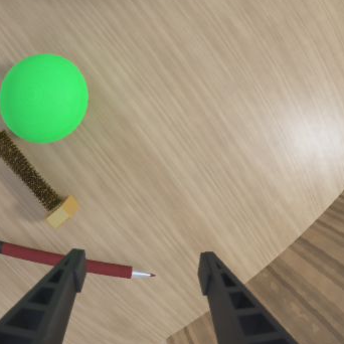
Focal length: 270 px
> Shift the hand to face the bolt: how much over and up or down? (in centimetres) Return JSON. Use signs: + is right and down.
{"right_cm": -7.5, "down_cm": -1.8}
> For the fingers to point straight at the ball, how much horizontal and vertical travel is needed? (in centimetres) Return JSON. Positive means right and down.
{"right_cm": -5.2, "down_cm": -7.4}
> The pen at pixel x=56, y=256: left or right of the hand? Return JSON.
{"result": "left"}
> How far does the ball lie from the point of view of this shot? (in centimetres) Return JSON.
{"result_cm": 13.1}
